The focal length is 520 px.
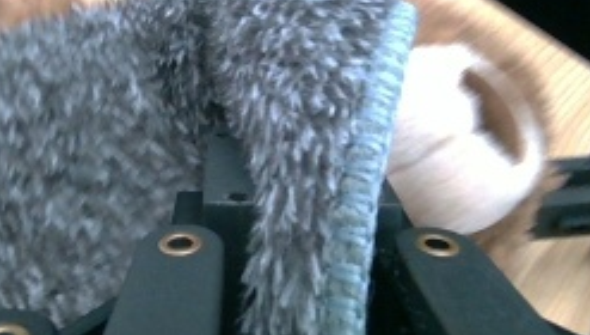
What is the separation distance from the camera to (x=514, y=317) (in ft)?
0.21

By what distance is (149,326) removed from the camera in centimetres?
5.9

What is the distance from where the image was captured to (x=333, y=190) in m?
0.08

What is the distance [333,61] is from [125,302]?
0.05m

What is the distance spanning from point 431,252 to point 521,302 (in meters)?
0.01

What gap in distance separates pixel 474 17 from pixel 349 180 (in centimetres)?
38.6

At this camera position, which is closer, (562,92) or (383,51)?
(383,51)

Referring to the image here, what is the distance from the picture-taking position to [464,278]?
0.236 ft

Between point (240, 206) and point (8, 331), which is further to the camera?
point (240, 206)

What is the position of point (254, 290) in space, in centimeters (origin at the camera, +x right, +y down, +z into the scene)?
(-0.6, 1.9, 7.9)

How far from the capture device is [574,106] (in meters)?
0.38

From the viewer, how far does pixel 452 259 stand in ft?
0.25

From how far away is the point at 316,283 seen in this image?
7.4 cm

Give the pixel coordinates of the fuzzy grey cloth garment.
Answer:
(99, 163)

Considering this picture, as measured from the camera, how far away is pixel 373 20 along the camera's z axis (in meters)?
0.09

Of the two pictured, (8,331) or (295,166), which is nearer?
(8,331)

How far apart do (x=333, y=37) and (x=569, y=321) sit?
24.1cm

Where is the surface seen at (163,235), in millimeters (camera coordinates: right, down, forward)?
(-20, 11, 79)
